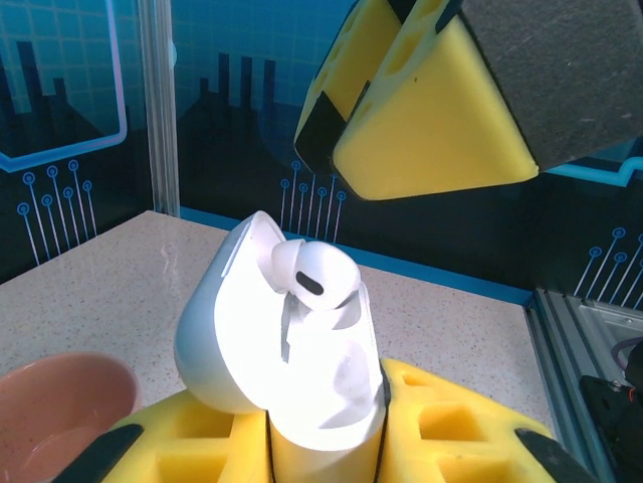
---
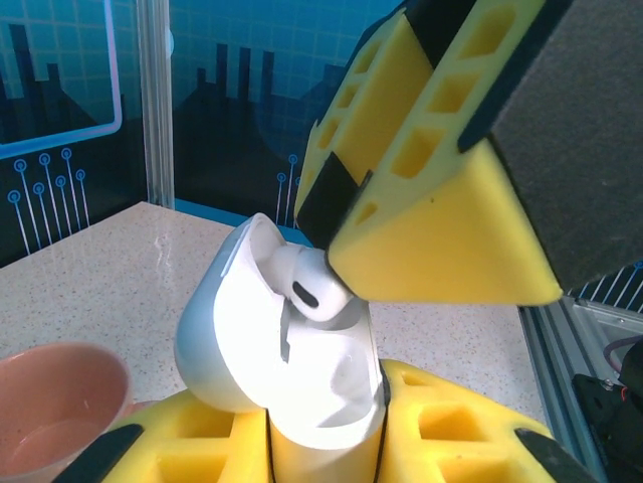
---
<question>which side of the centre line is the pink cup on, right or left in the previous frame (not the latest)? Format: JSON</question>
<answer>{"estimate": "left"}</answer>
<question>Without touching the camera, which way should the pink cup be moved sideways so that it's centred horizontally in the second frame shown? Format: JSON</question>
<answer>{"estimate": "right"}</answer>
